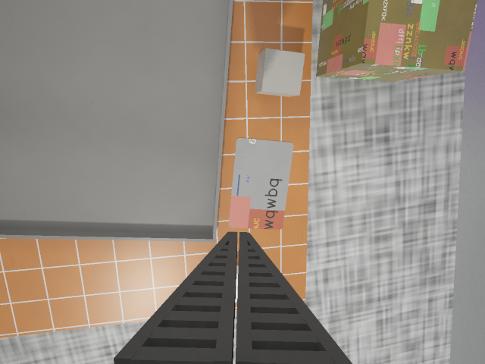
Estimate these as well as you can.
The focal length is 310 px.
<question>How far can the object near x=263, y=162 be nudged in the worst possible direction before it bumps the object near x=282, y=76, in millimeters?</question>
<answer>40 mm</answer>
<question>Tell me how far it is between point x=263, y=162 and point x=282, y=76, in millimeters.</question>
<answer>80 mm</answer>
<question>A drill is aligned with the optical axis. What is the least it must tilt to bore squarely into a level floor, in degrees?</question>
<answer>15°</answer>
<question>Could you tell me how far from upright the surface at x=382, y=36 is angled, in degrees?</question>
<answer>90°</answer>
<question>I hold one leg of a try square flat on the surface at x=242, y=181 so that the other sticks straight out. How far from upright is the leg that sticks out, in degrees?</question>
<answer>0°</answer>
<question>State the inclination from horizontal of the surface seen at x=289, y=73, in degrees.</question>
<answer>0°</answer>
